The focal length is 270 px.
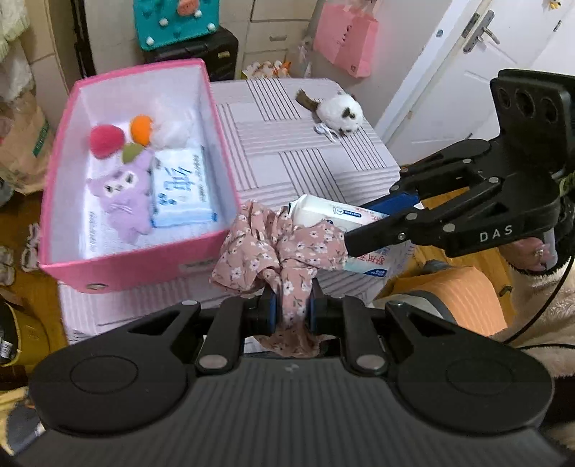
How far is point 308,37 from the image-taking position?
1132 millimetres

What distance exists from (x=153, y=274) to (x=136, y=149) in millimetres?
178

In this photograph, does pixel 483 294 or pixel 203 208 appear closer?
pixel 203 208

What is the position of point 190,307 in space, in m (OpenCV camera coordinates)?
(-0.037, 0.031, 0.091)

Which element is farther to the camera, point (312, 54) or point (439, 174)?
point (312, 54)

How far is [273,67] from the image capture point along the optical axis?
1.246m

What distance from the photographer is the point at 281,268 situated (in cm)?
13.8

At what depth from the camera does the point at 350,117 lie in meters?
0.434

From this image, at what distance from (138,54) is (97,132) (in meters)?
0.793

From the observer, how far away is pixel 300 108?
1.621 feet

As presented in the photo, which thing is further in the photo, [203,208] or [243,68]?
[243,68]

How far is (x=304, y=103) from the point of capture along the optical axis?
496mm

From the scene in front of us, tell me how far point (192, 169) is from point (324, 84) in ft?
1.276

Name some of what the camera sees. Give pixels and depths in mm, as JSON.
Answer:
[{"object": "white plush bird", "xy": [340, 112], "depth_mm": 431}, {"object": "pink paper bag", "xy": [344, 39], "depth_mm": 906}, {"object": "purple plush cat", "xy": [124, 194], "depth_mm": 283}, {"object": "red pompom", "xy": [106, 140], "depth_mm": 318}, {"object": "pink flowered scrunchie", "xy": [276, 247], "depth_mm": 148}, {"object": "orange pompom", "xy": [140, 129], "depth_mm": 341}]

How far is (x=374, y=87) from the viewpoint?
3.188 ft

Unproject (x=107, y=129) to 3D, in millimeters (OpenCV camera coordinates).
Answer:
(-276, -141, 322)

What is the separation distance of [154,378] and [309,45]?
4.727 feet

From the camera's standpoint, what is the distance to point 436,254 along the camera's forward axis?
1.218 m
